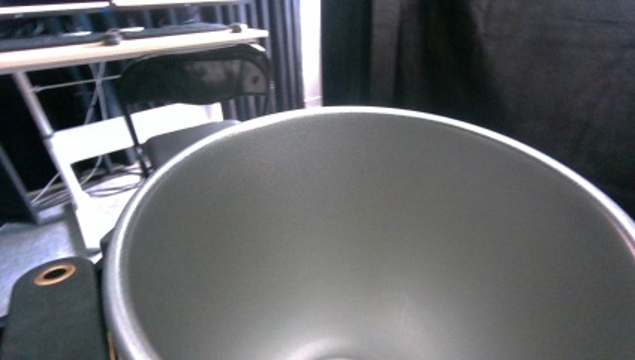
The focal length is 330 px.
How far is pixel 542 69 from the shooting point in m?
1.005

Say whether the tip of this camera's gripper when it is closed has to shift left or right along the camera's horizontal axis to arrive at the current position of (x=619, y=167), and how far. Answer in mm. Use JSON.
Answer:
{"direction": "right", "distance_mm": 874}

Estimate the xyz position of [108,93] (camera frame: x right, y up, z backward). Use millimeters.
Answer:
(-1034, 429, -1597)

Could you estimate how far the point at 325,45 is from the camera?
52.52 inches

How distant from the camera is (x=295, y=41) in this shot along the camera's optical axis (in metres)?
2.132

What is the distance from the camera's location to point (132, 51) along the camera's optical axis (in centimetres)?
106.2

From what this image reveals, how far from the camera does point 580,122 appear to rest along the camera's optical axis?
3.210 ft

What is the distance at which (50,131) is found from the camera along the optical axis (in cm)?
135.1

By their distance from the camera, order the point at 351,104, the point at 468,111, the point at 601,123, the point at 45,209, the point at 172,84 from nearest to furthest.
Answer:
the point at 172,84 < the point at 601,123 < the point at 468,111 < the point at 351,104 < the point at 45,209

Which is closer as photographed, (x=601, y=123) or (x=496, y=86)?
(x=601, y=123)

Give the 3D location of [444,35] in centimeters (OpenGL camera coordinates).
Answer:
(47.3, 54.2, -121.0)

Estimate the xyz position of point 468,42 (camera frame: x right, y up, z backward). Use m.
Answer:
(0.536, 0.491, -1.152)

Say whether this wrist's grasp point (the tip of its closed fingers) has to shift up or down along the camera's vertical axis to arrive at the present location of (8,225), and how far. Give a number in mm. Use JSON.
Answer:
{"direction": "down", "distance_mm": 201}

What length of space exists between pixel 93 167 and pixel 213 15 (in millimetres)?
1047

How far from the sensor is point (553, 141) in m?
1.046

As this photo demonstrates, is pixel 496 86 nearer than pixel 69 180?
Yes

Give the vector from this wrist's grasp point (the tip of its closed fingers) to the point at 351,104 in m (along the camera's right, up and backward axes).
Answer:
(0.137, 0.340, -1.310)

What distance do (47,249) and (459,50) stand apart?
1.817 metres

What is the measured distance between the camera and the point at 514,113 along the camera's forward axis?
1108 mm

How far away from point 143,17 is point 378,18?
3.618ft

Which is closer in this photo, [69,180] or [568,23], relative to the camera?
[568,23]

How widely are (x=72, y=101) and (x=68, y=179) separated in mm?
373

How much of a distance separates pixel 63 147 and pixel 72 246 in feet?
1.413

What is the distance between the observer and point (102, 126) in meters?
1.467

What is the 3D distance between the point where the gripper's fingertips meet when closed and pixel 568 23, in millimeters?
1174

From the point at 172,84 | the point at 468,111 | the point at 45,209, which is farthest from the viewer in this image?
the point at 45,209

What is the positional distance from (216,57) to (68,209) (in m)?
1.266
